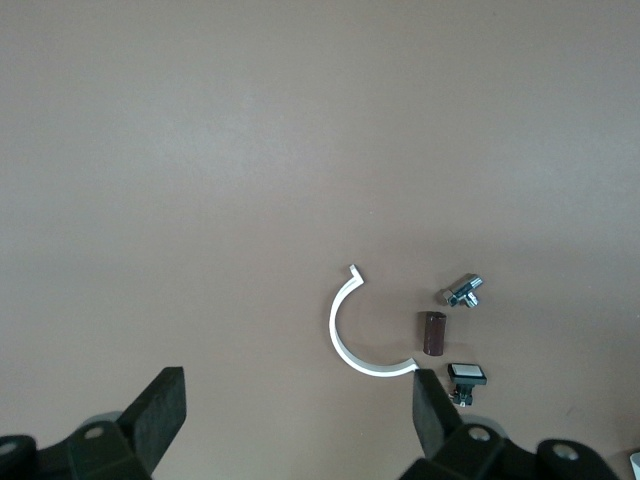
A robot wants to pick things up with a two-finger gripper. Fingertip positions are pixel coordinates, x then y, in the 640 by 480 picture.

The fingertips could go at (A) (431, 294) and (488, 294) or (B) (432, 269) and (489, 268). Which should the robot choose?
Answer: A

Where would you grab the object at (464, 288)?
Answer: [[454, 277], [477, 310]]

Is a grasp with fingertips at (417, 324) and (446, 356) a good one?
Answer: No

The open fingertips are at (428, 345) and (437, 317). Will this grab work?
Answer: No

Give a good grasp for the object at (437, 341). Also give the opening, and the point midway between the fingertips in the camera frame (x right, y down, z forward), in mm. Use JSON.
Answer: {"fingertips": [[417, 330], [448, 333]], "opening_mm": 47, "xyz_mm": [168, 134, 593]}

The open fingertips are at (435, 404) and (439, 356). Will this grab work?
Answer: No

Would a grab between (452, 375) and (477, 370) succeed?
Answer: No

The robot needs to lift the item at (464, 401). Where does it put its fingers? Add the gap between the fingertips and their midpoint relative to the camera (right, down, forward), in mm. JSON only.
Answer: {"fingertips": [[442, 382], [488, 376]], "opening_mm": 71, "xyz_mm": [220, 209, 597]}

